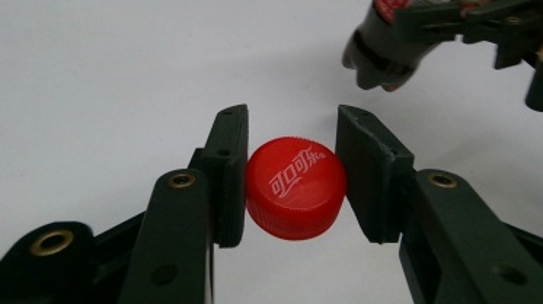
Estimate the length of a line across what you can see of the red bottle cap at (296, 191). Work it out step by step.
True span ≈ 3.0 cm
Opposite edges: (296, 137), (296, 239)
Span in the image = 239 − 137 = 102 px
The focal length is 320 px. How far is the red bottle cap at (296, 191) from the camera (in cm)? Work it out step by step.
Depth = focal length × true span / span in the image = 320 × 3.0 / 102 = 9.4 cm
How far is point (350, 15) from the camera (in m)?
0.45
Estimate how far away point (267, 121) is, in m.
0.31
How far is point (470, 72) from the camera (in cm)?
44.1
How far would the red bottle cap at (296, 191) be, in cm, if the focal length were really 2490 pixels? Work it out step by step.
Depth = focal length × true span / span in the image = 2490 × 3.0 / 102 = 73.2 cm
